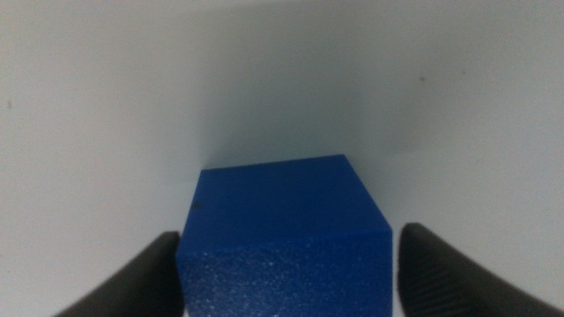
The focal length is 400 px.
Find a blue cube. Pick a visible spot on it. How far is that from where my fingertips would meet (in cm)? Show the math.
Where the fingertips would meet: pixel (295, 262), depth ≈ 11.9 cm
Blue cube: pixel (285, 251), depth ≈ 9.5 cm
Ahead = object depth − fingertip depth = 9.5 − 11.9 = -2.4 cm
Right of the fingertips ≈ -0.3 cm
Down from the fingertips ≈ -0.9 cm
Distance = √(ahead² + right² + down²) = √((-2.4)² + (-0.3)² + (-0.9)²) = 2.6 cm
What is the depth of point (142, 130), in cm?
13.4
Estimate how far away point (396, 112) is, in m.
0.139
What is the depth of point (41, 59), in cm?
12.5
